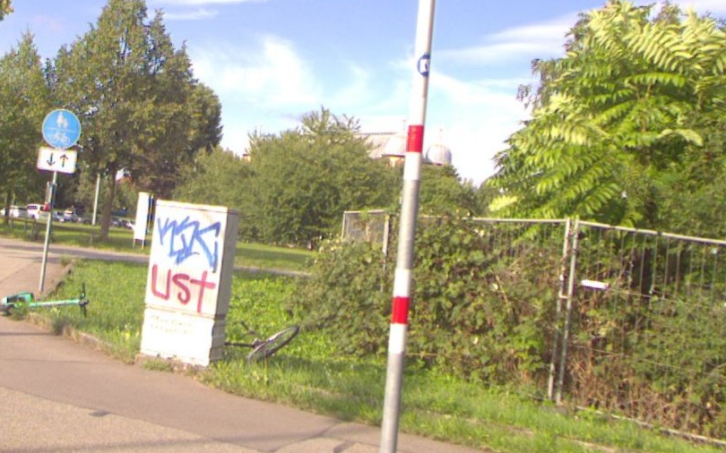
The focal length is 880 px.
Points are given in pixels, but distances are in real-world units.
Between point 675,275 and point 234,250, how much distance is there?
5499 millimetres

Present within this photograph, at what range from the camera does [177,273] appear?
322 inches

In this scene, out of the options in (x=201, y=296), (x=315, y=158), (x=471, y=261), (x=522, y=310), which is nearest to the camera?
(x=201, y=296)

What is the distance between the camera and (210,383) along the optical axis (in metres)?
7.61

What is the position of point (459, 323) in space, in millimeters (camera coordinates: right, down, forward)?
(1076, 1102, 10769)

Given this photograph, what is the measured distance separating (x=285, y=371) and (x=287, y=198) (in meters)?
53.1

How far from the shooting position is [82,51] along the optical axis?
2857 cm

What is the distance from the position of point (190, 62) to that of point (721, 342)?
79.7 feet

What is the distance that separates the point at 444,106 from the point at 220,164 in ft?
230

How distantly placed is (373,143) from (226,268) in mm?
55173

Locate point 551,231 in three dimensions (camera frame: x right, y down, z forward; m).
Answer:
(2.18, 0.06, 11.22)

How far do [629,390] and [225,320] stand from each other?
4.28 m

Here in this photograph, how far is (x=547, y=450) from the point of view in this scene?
22.5 ft

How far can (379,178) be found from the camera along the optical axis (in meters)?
61.9

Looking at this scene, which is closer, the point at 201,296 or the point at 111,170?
the point at 201,296

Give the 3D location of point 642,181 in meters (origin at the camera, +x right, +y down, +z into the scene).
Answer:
(2.71, -0.44, 9.55)

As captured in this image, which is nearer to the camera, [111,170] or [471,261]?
[471,261]

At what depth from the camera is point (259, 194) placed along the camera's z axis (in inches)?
2433

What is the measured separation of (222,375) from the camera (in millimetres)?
7780

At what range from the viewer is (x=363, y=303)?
41.9ft

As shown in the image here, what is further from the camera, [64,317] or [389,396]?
[64,317]

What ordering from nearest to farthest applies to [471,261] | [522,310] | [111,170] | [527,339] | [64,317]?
[527,339]
[64,317]
[471,261]
[522,310]
[111,170]

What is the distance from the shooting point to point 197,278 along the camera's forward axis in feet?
26.7
